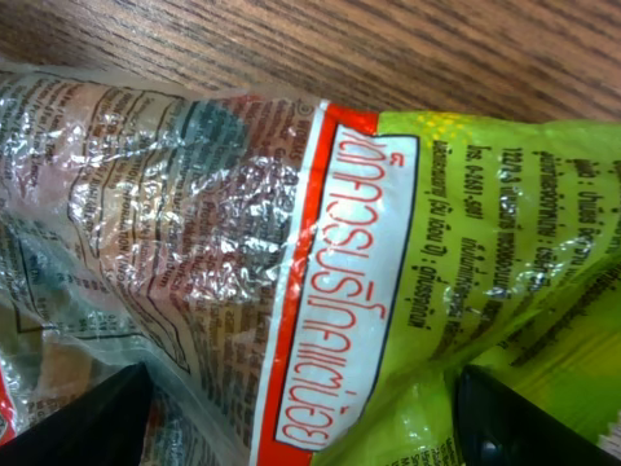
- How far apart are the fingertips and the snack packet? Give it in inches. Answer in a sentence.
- The fingertips are 1.7 in from the snack packet.
